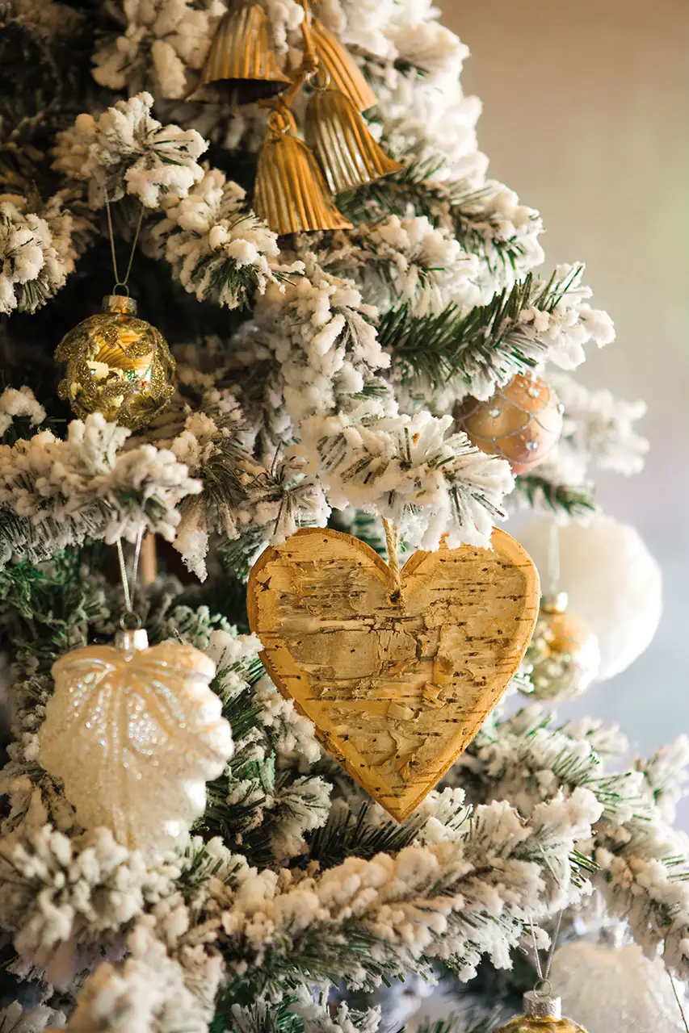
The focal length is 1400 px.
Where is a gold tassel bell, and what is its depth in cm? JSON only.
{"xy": [291, 183], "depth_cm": 65.5}
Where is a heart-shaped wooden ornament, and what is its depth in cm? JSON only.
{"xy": [392, 650], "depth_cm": 61.9}
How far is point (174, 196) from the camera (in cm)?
61.1
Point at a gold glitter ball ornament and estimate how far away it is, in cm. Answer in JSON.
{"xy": [116, 365], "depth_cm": 61.1}
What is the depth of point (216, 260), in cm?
59.8
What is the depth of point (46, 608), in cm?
70.7
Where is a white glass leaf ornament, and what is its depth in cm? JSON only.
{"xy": [135, 737], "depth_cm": 55.2}
